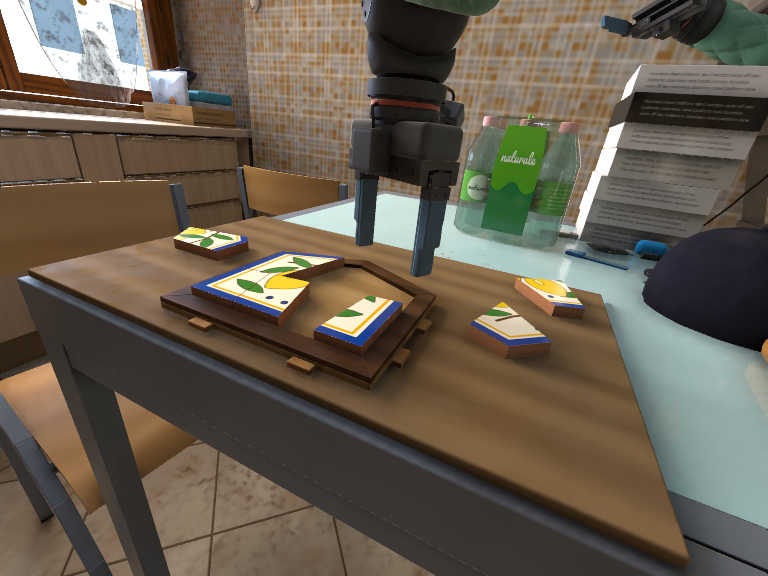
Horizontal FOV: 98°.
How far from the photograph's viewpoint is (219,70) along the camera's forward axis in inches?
79.74

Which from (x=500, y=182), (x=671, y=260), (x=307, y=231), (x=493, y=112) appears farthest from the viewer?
(x=493, y=112)

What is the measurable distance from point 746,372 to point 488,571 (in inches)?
12.12

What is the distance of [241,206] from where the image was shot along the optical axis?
80.36 inches

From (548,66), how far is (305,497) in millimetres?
1576

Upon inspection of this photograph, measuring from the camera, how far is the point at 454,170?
0.29 meters

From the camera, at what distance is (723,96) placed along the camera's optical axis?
53.0 cm

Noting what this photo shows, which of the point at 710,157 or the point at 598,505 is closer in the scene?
the point at 598,505

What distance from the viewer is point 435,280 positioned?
1.359 feet

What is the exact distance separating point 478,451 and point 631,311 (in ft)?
1.10

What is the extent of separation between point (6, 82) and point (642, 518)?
2.40m

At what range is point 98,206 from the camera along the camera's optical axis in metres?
0.77

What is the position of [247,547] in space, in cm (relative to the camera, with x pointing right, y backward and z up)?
(-33.8, -83.6, -64.3)

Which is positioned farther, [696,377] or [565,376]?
[696,377]

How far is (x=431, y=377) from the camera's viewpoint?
24.6 cm

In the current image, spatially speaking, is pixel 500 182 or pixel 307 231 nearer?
pixel 307 231

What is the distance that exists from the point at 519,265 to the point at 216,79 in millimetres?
2321

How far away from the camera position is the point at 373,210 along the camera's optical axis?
38.3 centimetres

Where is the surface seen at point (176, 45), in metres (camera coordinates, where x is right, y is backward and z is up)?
(-1.250, -2.033, 1.461)

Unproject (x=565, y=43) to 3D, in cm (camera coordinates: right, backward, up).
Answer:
(66.1, -122.9, 89.1)

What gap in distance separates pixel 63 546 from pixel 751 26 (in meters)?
1.88

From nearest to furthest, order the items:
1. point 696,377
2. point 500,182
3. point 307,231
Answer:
point 696,377 < point 307,231 < point 500,182

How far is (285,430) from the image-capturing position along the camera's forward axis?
0.760 ft
